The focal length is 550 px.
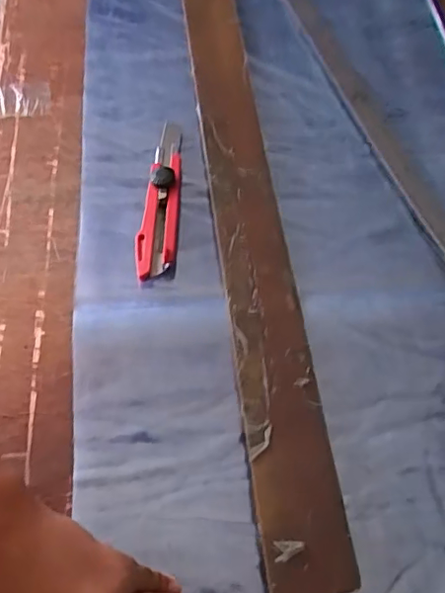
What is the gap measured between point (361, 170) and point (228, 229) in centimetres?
16.0

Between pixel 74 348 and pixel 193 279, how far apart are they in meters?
0.108

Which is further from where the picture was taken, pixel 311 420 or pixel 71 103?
pixel 71 103

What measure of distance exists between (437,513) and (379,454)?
54 mm

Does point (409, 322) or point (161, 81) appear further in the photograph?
point (161, 81)

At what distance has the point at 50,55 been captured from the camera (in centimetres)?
61.1

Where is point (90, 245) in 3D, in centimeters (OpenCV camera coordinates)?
(-11.2, -4.3, 47.5)

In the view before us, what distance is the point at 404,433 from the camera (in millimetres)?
397

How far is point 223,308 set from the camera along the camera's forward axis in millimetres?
425

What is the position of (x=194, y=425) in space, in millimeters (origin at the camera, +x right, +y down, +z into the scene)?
(-20, 93, 392)

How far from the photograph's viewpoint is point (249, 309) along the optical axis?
42.2 centimetres

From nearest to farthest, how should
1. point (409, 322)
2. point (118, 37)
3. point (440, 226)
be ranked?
point (409, 322)
point (440, 226)
point (118, 37)

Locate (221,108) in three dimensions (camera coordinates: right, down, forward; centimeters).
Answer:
(-0.1, -18.3, 55.5)

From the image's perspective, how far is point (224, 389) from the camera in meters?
0.401

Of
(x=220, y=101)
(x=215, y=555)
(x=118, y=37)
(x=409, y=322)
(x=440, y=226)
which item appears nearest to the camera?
(x=215, y=555)

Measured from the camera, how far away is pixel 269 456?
36.5 centimetres

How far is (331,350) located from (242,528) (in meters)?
0.146

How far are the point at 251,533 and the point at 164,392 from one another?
0.114 meters

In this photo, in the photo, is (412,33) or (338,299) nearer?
(338,299)

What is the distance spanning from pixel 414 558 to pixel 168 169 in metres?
0.360

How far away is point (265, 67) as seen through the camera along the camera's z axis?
627mm

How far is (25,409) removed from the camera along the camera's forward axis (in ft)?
1.325

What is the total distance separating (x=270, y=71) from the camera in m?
0.619
